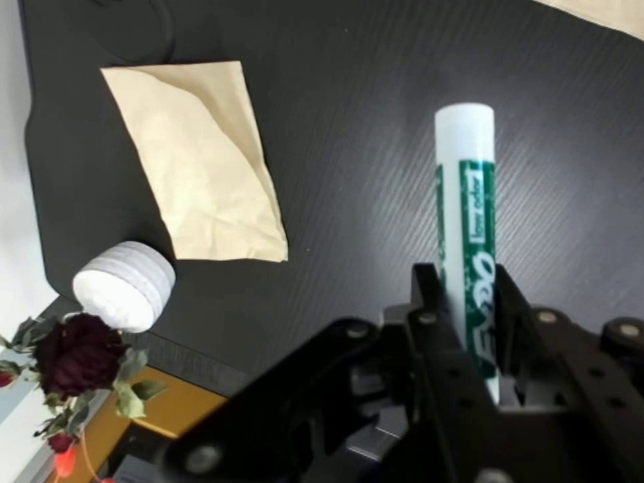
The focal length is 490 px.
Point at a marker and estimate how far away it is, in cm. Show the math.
Pixel: (463, 119)
Edges: (439, 254), (494, 252)
Size in the image = √((494 − 439)² + (254 − 252)²) = 55 px
Physical size ≈ 1.7 cm
Distance from the camera = focal length × physical size / size in the image = 490 × 1.7 / 55 = 15.1 cm
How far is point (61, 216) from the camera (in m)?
0.466
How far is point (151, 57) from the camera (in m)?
0.336
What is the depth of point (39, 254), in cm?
51.2
